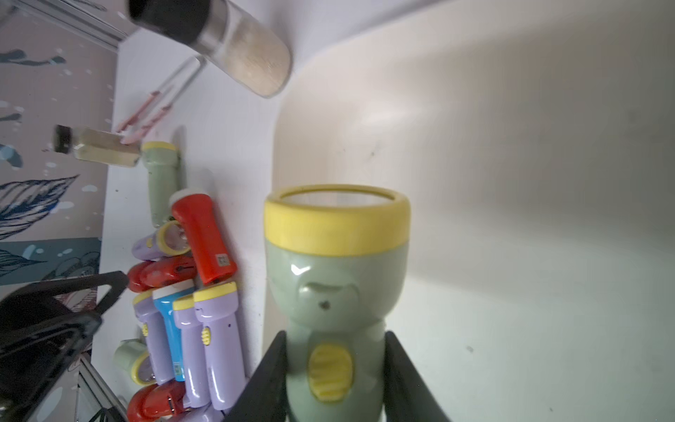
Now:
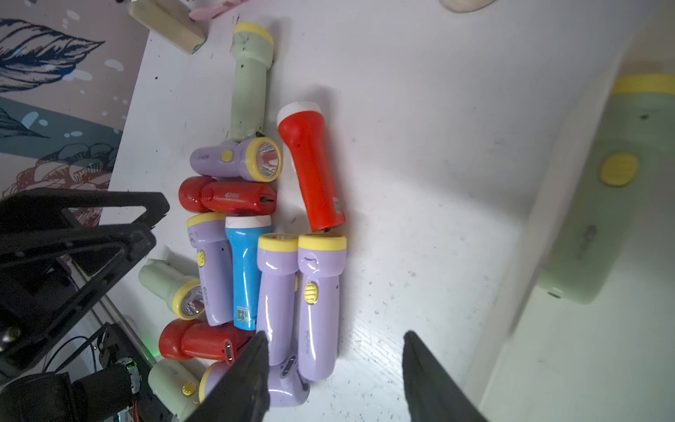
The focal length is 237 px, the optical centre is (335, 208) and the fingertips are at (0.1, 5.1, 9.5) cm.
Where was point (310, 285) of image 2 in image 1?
[205, 330]
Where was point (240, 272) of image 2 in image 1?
[170, 333]
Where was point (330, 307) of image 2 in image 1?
[226, 343]
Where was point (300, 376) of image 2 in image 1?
[214, 408]
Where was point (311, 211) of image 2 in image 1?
[201, 269]
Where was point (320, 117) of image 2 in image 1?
[200, 196]
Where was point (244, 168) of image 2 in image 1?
[160, 249]
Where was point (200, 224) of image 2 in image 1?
[141, 301]
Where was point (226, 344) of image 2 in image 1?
[168, 398]
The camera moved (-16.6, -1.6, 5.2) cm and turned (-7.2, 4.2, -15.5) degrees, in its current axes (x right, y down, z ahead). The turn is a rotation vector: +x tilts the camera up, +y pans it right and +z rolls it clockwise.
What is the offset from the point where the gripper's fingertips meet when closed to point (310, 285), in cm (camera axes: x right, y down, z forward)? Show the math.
Match in image 1: (205, 330)
Lens distortion: small
Without the rotation = (205, 330) rotated by (7.2, -4.2, 15.5) degrees = (164, 259)
Disparity in x = 164 - 310 = -146 px
Pixels from centre = 164 - 335 = -171 px
Depth = (focal length * move right - pixels from centre * move ahead) / disparity = (237 * (-16.6) - (-171) * 5.2) / (-146) = (-3934.2 - (-889.2)) / (-146) = -3045 / (-146) = 20.9 cm
Right of the camera ~ -2.2 cm
Down from the camera ~ 6.3 cm
From the fingertips = (right, down, depth) - fingertips = (-2.2, 6.3, 20.9) - (0.1, 5.1, 9.5) = (-2.3, 1.2, 11.4) cm
If I closed now, would that point be between the fingertips? no
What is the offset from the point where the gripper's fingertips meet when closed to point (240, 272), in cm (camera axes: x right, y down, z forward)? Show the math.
Match in image 1: (170, 333)
Lens distortion: small
Without the rotation = (170, 333) rotated by (7.2, -4.2, 15.5) degrees = (127, 253)
Disparity in x = 127 - 240 = -113 px
Pixels from centre = 127 - 335 = -208 px
Depth = (focal length * move right - pixels from centre * move ahead) / disparity = (237 * (-16.6) - (-208) * 5.2) / (-113) = (-3934.2 - (-1081.6)) / (-113) = -2852.6 / (-113) = 25.2 cm
Right of the camera ~ -10.1 cm
Down from the camera ~ 6.3 cm
From the fingertips = (right, down, depth) - fingertips = (-10.1, 6.3, 25.2) - (0.1, 5.1, 9.5) = (-10.2, 1.2, 15.7) cm
If I closed now, would that point be between the fingertips? no
